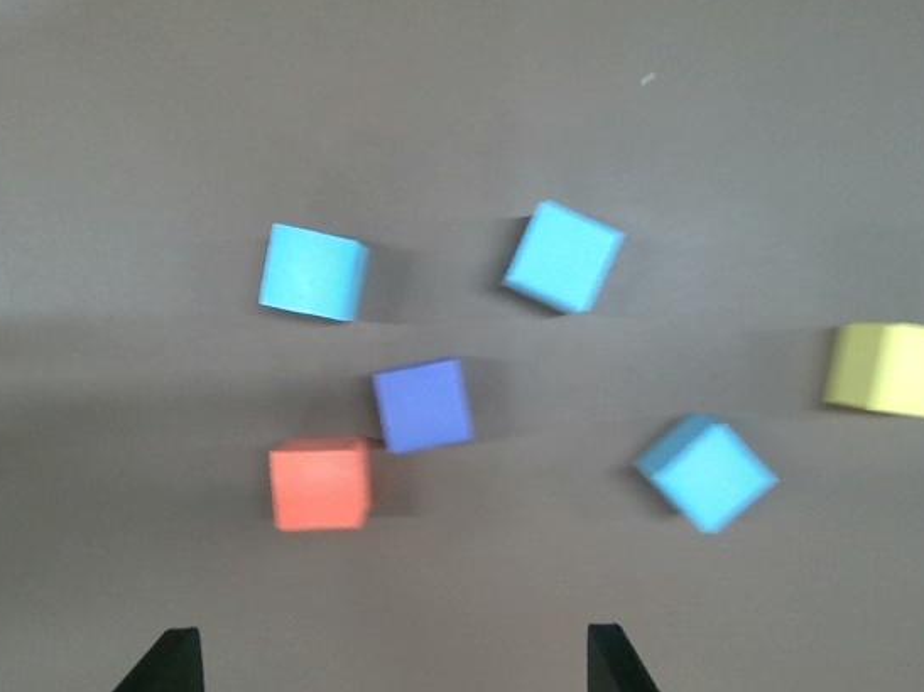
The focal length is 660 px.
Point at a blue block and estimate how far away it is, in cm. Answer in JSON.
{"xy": [566, 252], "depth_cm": 45.7}
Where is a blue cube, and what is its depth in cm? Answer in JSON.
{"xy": [701, 464], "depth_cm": 47.3}
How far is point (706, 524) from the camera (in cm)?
47.7
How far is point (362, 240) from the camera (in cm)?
52.1
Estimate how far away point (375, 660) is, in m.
0.566
